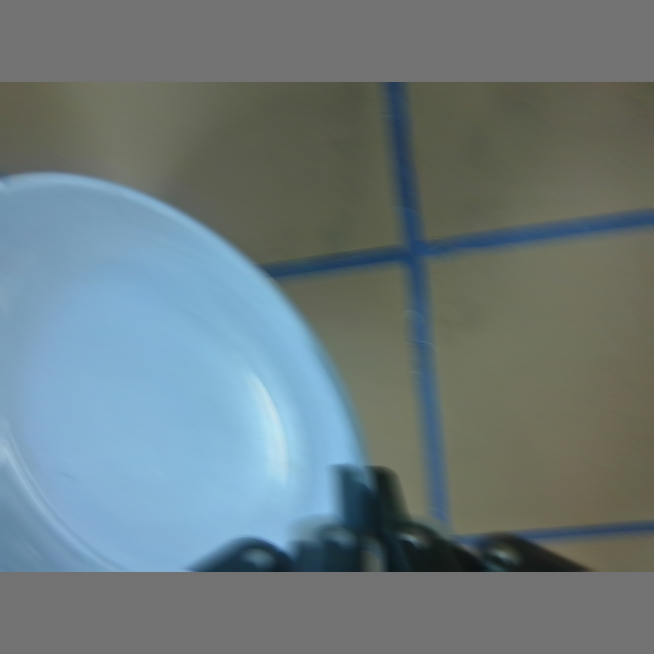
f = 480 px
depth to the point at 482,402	32.7 cm.
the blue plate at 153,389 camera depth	20.2 cm.
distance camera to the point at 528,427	33.2 cm.
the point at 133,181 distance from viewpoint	28.6 cm.
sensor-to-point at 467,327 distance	30.7 cm.
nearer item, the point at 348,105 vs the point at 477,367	The point at 348,105.
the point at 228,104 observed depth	26.6 cm.
